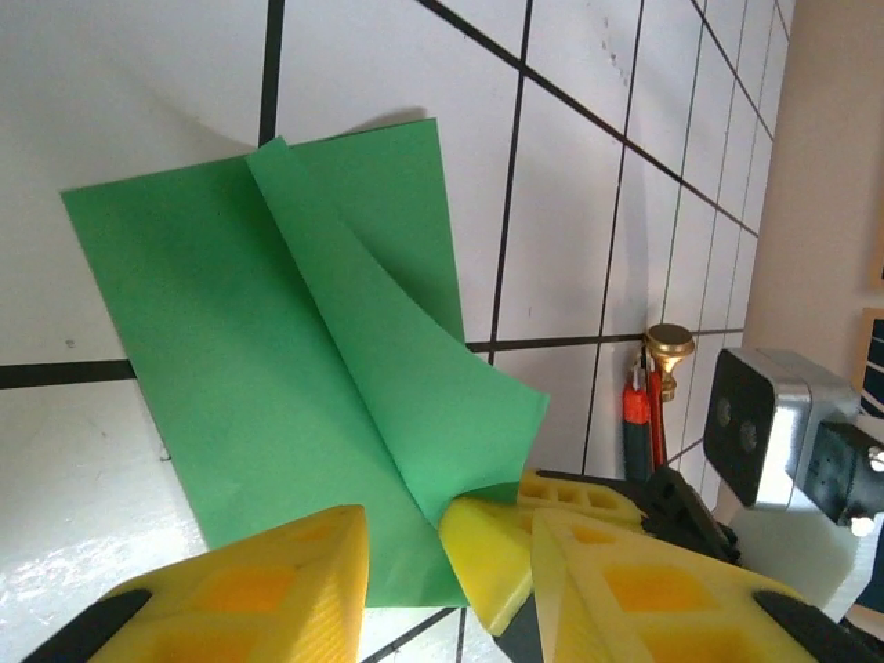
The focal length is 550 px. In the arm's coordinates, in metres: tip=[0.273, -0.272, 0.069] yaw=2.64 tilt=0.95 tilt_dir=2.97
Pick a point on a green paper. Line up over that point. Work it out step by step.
Green paper: pixel (271, 434)
Where the gripper would land: (252, 451)
Gap right in the image ≈ 0.005 m
Gap up in the image ≈ 0.003 m
Image right, in the arm's axes = (cos(yaw), sin(yaw)) = (cos(2.64), sin(2.64)) = (-0.877, 0.481)
Image up, in the arm's axes = (-sin(yaw), cos(yaw)) = (-0.481, -0.877)
Move = gap right · image right + gap up · image up = 0.005 · (-0.877, 0.481) + 0.003 · (-0.481, -0.877) = (-0.006, 0.000) m
Goal = tip + move = (0.273, -0.272) + (-0.006, 0.000) = (0.267, -0.272) m
Distance to move = √((-0.006)² + 0.000²) = 0.006 m
Lined up before the move (within 0.02 m)? 0.006 < 0.02, so yes
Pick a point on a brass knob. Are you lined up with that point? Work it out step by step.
Brass knob: pixel (670, 344)
Where the gripper would land: (252, 451)
Gap right in the image ≈ 0.256 m
Gap up in the image ≈ -0.014 m, after correcting for the viewing angle (in raw pixels, the point is above the landing spot)
Image right, in the arm's axes = (cos(yaw), sin(yaw)) = (cos(2.64), sin(2.64)) = (-0.877, 0.481)
Image up, in the arm's axes = (-sin(yaw), cos(yaw)) = (-0.481, -0.877)
Move = gap right · image right + gap up · image up = 0.256 · (-0.877, 0.481) + (-0.014) · (-0.481, -0.877) = (-0.218, 0.135) m
Goal = tip + move = (0.273, -0.272) + (-0.218, 0.135) = (0.055, -0.137) m
Distance to move = √((-0.218)² + 0.135²) = 0.256 m
Lined up (within 0.02 m)? 0.256 ≥ 0.02, so no
